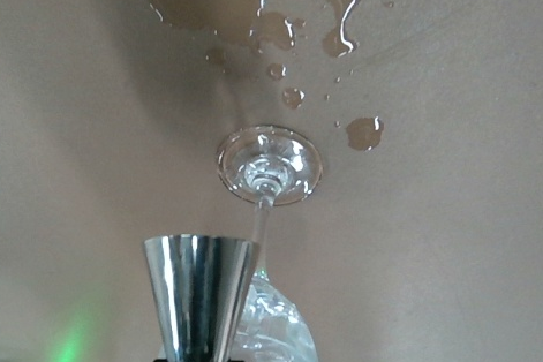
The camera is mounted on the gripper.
Q1. Which image direction, left or right, takes a centred tool away from the spill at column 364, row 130?
A1. Left

Q2. For the spill to come early in a sideways sweep across the picture, which side should the sweep start on, left or right?
A2. Right

